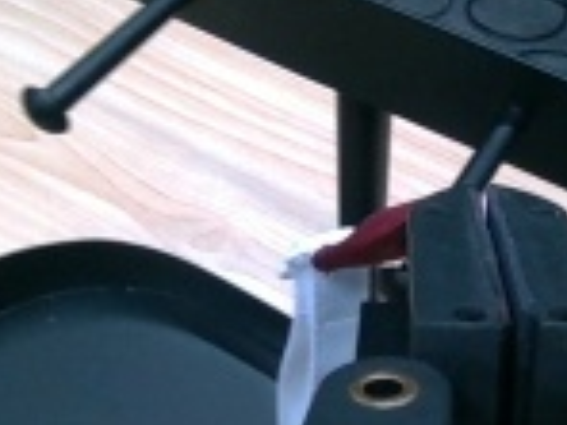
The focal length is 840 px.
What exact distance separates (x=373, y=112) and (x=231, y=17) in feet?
0.11

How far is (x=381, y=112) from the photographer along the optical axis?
0.556 ft

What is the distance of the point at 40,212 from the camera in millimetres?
374

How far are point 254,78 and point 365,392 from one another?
36.1 centimetres

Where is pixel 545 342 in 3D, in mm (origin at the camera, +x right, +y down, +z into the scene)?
(24, 12, 75)

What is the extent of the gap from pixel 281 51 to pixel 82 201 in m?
0.23

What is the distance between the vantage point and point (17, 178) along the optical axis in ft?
1.27

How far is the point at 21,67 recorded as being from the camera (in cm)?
43.7

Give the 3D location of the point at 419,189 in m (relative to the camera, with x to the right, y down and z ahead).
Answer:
(0.062, -0.010, 0.371)

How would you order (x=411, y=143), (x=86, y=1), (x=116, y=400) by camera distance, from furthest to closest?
(x=86, y=1)
(x=411, y=143)
(x=116, y=400)

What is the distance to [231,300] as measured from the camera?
1.013 ft

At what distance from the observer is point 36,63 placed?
439 millimetres

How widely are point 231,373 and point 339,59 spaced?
18.4cm

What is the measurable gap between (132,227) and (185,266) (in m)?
0.06

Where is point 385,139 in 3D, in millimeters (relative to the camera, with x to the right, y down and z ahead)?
(22, -15, 176)

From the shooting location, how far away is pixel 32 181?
387mm

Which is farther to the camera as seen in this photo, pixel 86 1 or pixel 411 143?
pixel 86 1

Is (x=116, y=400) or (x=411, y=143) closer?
(x=116, y=400)

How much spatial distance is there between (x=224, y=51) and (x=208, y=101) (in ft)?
0.12

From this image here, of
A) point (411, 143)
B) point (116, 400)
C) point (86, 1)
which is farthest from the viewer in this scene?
point (86, 1)

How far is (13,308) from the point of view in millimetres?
337

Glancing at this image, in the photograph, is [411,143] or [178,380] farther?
[411,143]

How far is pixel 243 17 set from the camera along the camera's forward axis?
0.16 metres
